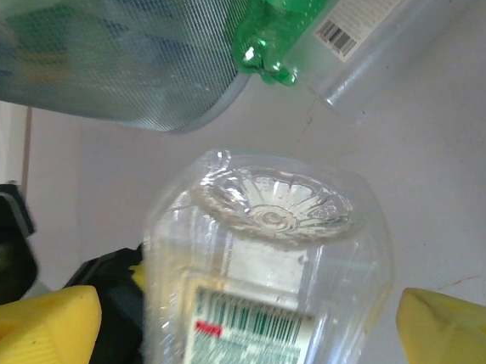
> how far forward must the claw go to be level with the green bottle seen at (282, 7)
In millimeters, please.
Approx. 203 millimeters
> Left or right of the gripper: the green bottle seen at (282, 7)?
Right
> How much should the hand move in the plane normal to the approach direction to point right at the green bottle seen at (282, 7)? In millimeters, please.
Right 24 millimeters, up 79 millimeters
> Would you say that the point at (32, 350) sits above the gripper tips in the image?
No
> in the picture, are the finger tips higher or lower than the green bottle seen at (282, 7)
Lower
